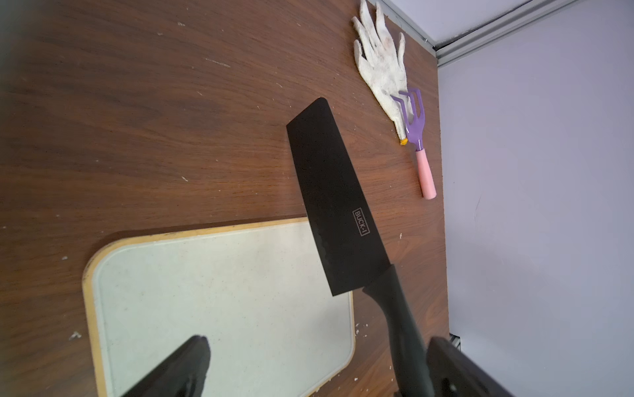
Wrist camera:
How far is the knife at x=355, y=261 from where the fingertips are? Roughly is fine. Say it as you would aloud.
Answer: eleven centimetres
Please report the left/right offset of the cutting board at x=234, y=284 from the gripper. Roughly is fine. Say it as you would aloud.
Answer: eight centimetres left
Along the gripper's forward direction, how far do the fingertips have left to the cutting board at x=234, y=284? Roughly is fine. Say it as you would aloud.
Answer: ten centimetres
